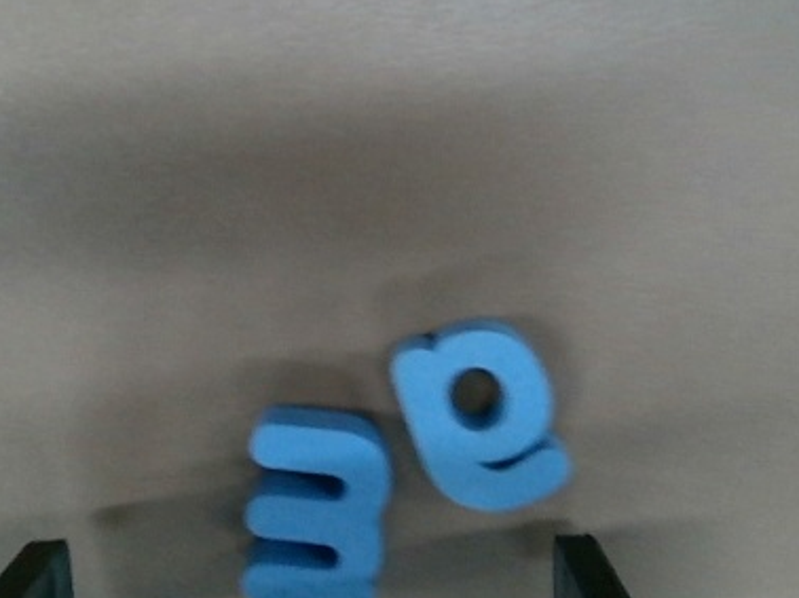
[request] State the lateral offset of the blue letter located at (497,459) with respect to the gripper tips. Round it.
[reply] Right by 3 cm.
